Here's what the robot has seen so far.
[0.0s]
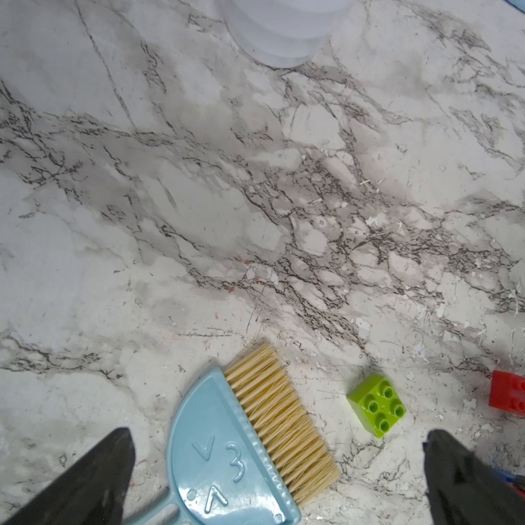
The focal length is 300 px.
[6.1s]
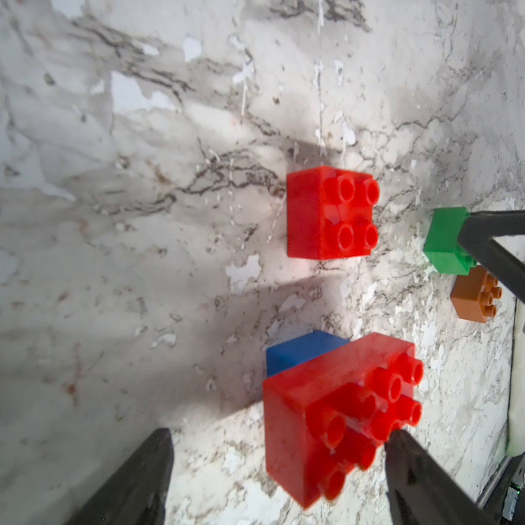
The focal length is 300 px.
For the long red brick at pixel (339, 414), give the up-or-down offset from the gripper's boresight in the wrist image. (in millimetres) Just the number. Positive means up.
16
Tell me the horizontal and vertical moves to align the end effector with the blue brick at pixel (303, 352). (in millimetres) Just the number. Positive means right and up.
(10, 10)
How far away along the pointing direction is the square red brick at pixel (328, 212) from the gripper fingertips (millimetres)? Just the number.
43
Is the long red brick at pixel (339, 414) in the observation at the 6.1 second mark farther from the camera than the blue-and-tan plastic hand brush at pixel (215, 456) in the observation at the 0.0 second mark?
No.
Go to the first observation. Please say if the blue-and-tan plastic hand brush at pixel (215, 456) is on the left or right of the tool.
left
